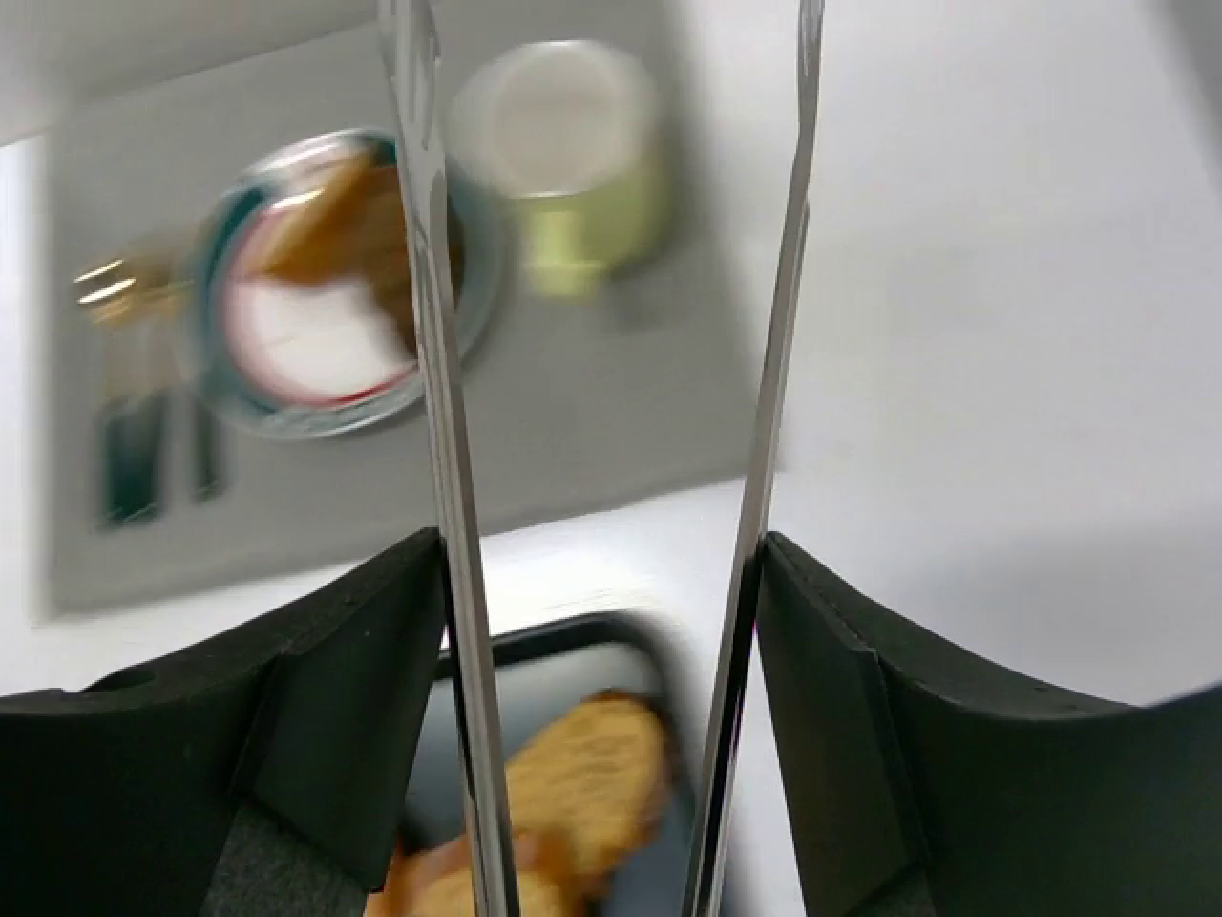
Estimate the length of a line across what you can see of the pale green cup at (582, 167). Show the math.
Physical size ≈ 12.3 cm
Edge pixels: (514, 52), (637, 259)
Size in the image = √((637 − 514)² + (259 − 52)²) = 241 px
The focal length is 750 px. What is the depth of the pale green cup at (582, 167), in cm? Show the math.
Depth = focal length × physical size / size in the image = 750 × 12.3 / 241 = 38.3 cm
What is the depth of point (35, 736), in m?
0.048
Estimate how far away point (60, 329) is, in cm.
50.4
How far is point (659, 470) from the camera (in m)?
0.409
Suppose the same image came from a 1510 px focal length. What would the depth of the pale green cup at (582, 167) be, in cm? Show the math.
Depth = focal length × physical size / size in the image = 1510 × 12.3 / 241 = 77.1 cm
